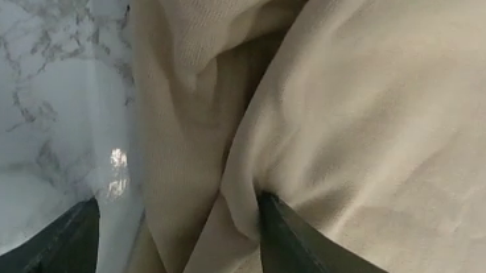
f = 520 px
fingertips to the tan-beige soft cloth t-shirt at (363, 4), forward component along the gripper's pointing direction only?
I'd say 0.019 meters.

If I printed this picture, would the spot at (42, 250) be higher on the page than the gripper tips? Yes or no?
No.

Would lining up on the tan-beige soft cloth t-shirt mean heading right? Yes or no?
yes

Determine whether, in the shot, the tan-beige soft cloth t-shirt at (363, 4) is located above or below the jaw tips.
The tan-beige soft cloth t-shirt at (363, 4) appears above the jaw tips in the shot.

